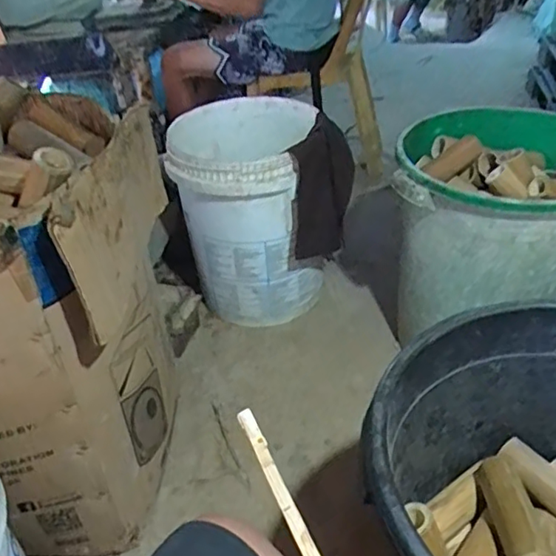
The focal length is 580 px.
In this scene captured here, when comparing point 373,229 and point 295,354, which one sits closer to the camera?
point 295,354

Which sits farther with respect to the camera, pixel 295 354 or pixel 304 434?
pixel 295 354

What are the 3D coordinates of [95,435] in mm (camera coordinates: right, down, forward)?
(-296, 255, 940)

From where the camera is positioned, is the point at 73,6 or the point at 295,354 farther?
the point at 73,6

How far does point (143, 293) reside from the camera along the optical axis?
41.38 inches

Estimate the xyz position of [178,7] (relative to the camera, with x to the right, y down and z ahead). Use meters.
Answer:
(-0.359, -0.978, 2.101)

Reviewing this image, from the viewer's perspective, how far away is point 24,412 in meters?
0.843

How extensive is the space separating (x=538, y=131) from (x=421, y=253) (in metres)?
0.401

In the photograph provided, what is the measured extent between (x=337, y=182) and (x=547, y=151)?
473 millimetres

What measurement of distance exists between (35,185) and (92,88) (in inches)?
49.68

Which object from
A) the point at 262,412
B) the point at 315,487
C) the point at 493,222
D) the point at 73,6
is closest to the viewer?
the point at 493,222

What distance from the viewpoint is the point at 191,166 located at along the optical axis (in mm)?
1329

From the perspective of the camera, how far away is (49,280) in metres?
0.756

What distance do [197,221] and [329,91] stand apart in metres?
1.028

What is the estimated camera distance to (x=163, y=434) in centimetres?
117.8

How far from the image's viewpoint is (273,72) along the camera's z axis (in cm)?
197.3

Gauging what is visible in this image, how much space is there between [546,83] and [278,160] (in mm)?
1734

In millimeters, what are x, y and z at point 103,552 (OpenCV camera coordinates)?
(-322, 509, 1078)

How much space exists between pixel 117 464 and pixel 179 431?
1.206ft

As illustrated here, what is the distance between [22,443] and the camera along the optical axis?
2.858ft

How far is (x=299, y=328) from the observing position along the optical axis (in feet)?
5.276

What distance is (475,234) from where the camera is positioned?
109.3 centimetres

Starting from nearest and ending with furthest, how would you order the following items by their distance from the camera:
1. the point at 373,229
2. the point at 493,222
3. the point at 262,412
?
the point at 493,222
the point at 262,412
the point at 373,229
